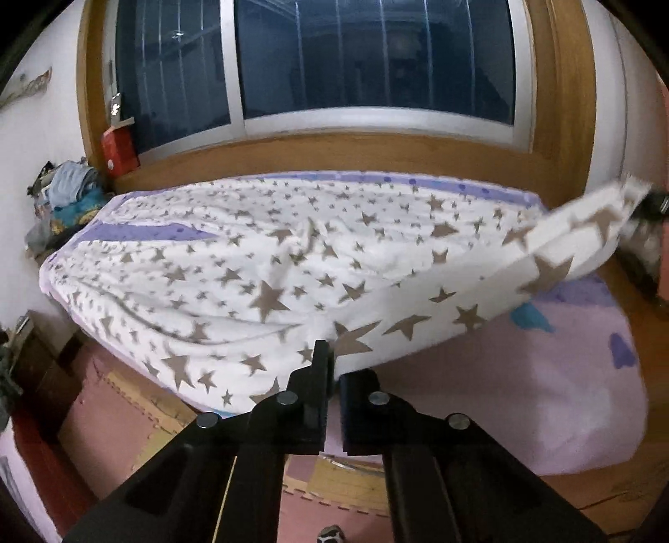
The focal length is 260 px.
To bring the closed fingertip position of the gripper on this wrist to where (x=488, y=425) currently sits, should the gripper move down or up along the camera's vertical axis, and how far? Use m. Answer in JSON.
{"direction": "down", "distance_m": 0.045}

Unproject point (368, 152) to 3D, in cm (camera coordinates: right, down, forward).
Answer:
(6.3, -23.3, 42.5)

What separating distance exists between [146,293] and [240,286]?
11.0cm

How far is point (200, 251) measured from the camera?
25.8cm

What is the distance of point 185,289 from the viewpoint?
0.21 meters

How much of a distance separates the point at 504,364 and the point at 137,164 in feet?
3.92

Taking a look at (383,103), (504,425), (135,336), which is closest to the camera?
(504,425)

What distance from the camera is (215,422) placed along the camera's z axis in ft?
0.22

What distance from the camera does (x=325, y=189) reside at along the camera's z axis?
1.272ft

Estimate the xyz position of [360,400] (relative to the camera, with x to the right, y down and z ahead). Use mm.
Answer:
(9, 42, 83)

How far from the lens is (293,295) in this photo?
198mm

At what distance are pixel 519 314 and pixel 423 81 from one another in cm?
50.1

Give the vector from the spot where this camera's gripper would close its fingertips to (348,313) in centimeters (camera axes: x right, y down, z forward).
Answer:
(0.9, -1.6, 1.6)

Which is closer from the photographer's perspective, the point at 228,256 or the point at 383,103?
the point at 228,256

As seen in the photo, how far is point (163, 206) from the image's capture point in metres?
0.47

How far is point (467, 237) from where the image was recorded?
0.807ft

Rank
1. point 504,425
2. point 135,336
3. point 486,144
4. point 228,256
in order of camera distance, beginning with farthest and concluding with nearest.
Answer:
point 486,144 > point 228,256 > point 135,336 > point 504,425

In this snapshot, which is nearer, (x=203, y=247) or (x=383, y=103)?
(x=203, y=247)

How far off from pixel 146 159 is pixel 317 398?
3.672 feet

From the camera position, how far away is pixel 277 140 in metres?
0.47

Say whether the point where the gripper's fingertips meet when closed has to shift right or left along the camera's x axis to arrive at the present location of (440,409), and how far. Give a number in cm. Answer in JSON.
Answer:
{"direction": "right", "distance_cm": 6.0}

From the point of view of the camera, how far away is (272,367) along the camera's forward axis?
133mm

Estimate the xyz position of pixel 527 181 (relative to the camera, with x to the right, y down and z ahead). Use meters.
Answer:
(0.353, -0.181, 0.348)

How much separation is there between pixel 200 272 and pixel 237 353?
4.93 inches

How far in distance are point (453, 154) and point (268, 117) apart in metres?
0.45

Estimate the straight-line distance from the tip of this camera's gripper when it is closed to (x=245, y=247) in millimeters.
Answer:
169

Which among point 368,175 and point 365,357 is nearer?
point 365,357
